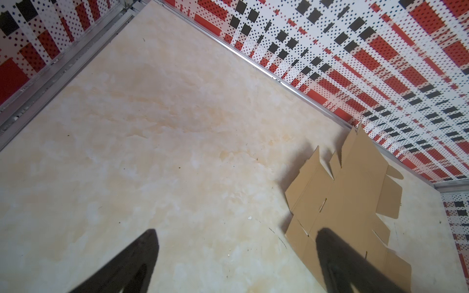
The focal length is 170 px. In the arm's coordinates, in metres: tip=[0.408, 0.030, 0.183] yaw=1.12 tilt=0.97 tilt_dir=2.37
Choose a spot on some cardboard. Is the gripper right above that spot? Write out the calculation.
Cardboard: at (339, 203)
Spot straight below the gripper: (185, 231)
Offset right in the picture ≈ 0.345 m
Offset up in the picture ≈ 0.052 m
Picture right, in the arm's axes = (cos(yaw), sin(yaw)) = (cos(1.12), sin(1.12)) = (0.436, 0.900)
Picture up, in the arm's axes = (-sin(yaw), cos(yaw)) = (-0.900, 0.436)
Move = offset right × picture right + offset up × picture up = 0.345 × (0.436, 0.900) + 0.052 × (-0.900, 0.436) = (0.104, 0.333) m
Target = tip + move = (0.408, 0.030) + (0.104, 0.333) = (0.512, 0.363) m
Distance to move = √(0.104² + 0.333²) = 0.349 m
Lined up (within 0.02 m)? 0.349 ≥ 0.02, so no
